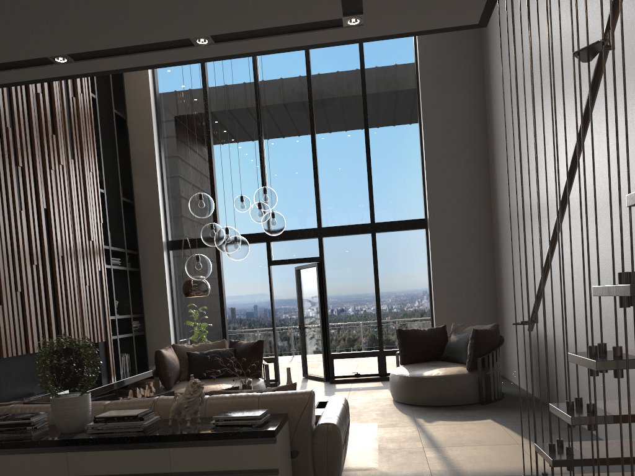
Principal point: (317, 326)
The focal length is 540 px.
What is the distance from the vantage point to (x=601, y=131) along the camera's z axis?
4.22 m

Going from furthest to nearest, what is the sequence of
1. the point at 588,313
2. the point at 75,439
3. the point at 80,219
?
the point at 80,219, the point at 588,313, the point at 75,439

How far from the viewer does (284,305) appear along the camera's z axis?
87.7ft

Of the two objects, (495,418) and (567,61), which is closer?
(567,61)

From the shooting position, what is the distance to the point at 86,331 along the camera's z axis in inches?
269

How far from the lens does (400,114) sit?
28.2 feet

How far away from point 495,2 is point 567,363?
1702 mm

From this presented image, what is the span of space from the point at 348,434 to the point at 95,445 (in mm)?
1697

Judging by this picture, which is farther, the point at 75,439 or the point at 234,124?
the point at 234,124

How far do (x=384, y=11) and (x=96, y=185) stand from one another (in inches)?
233

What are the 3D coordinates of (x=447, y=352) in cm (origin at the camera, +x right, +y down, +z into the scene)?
(171, 34, 716)

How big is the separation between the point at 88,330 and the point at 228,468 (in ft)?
15.9

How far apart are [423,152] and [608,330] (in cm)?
494

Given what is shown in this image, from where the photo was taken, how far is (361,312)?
8.85 meters

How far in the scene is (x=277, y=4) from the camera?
237cm

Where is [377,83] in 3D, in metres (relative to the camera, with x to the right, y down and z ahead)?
(0.96, -3.86, 8.62)

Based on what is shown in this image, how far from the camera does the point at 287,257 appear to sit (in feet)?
29.3

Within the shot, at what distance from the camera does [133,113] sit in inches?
347

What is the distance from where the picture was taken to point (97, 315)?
7163 mm

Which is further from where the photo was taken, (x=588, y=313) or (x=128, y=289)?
(x=128, y=289)

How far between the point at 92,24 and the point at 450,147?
676 cm

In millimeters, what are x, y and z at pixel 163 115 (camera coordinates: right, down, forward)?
(-2564, -3508, 9032)

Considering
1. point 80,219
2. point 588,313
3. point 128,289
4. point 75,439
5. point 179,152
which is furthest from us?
point 179,152
